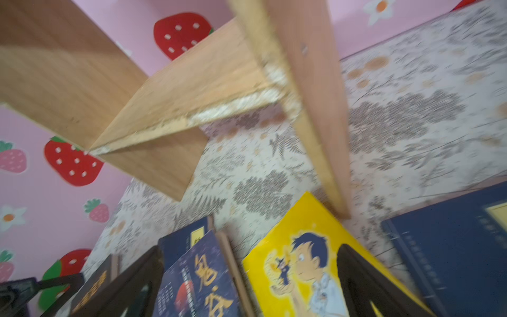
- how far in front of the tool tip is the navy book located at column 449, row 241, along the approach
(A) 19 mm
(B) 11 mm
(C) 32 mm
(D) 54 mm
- D
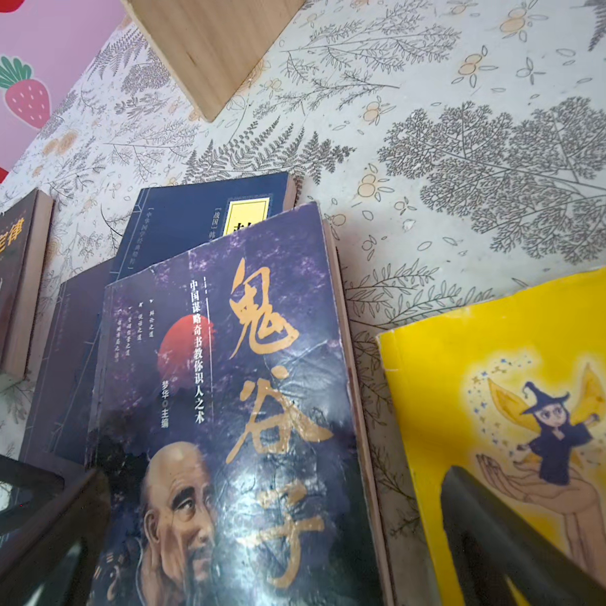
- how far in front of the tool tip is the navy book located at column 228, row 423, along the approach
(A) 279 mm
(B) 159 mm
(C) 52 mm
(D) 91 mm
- C
